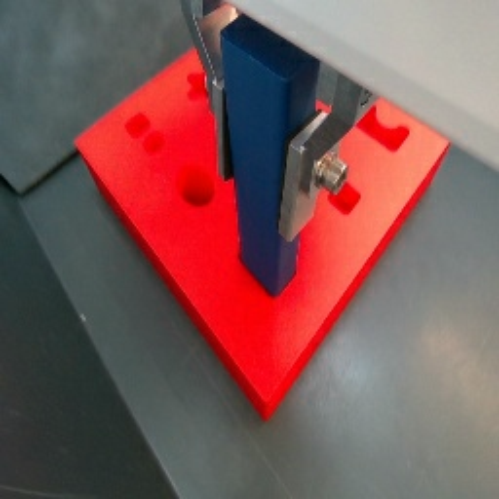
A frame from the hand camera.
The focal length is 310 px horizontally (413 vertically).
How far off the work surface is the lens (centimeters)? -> Roughly 22.5 cm
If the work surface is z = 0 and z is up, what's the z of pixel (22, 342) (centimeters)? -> Roughly 6.0 cm
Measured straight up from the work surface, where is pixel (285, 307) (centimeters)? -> Roughly 4.8 cm
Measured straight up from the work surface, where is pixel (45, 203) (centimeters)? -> Roughly 0.0 cm
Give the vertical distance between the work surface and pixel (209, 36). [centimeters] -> Roughly 15.7 cm
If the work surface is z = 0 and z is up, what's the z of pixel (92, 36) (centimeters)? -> Roughly 5.4 cm
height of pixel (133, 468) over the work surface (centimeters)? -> Roughly 2.4 cm
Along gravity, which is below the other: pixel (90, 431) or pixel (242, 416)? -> Pixel (242, 416)
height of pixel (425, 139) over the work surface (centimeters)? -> Roughly 4.9 cm
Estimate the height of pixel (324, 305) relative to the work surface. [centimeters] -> Roughly 4.8 cm
